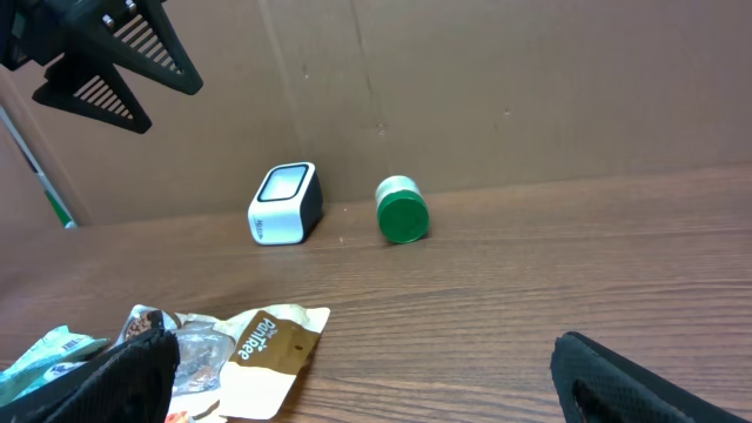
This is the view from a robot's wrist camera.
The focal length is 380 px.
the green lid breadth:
6.2 centimetres
